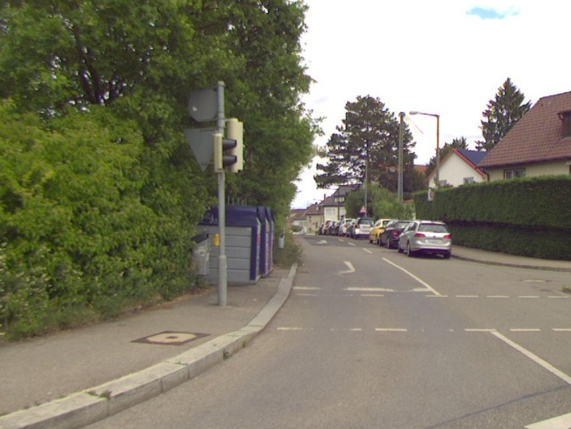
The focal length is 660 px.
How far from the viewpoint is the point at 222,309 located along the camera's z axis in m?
10.9

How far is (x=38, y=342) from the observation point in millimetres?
7497

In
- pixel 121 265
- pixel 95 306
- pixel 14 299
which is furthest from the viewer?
pixel 121 265

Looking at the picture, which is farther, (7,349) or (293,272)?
(293,272)

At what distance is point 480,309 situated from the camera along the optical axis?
1139 centimetres

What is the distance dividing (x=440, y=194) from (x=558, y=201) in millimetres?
13428

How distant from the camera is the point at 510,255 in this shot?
955 inches

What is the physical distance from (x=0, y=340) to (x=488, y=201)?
77.6ft

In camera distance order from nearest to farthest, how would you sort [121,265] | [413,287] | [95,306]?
[95,306]
[121,265]
[413,287]

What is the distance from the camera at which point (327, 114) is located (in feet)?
66.4

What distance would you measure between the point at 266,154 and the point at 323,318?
943 cm

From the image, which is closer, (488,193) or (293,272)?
(293,272)

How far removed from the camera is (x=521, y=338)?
28.1ft

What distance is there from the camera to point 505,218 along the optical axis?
26134 millimetres

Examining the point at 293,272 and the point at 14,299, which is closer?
the point at 14,299

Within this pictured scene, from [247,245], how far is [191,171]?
6.48 ft

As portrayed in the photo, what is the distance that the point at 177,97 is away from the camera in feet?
41.9

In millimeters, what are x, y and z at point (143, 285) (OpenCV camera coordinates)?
(-2232, 1097, 10751)

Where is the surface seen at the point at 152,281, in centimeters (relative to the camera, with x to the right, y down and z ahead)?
(-210, 103, 1076)

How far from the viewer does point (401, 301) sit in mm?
12493

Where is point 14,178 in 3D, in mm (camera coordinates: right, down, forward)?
(-3219, -403, 8272)

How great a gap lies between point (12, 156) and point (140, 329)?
258 centimetres

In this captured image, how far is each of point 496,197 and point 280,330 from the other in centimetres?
1992
